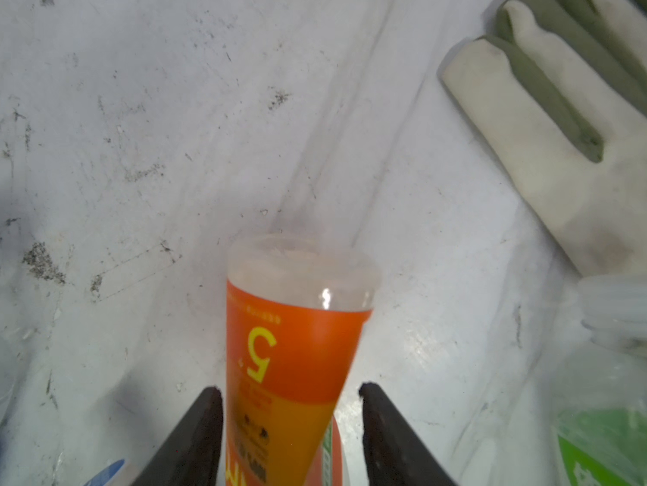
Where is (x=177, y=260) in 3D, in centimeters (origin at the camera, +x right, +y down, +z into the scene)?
(-8.0, 0.9, 14.9)

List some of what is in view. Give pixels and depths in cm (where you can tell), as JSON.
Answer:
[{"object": "white-and-green glove", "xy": [578, 117], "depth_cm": 15.8}, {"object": "orange-labelled bottle", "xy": [296, 341]}]

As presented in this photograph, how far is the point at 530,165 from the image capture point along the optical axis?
0.523ft

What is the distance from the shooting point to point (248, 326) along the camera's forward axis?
86mm

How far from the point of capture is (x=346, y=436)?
15.5cm

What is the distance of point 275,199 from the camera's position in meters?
0.155

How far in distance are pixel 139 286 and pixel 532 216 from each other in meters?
0.212

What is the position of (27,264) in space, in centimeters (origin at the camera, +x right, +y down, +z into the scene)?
(-16.3, 1.1, 14.1)

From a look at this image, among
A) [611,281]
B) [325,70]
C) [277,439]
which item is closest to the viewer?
[277,439]

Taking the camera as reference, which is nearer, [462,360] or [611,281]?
[611,281]

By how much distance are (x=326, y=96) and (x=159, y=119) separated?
0.094 m

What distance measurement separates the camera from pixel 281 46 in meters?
0.157

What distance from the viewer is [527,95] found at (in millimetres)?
156

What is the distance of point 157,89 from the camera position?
0.150m

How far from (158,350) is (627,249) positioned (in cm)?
24.0

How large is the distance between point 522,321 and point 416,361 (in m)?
0.058

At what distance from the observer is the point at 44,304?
0.466 feet

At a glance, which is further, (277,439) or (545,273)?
(545,273)
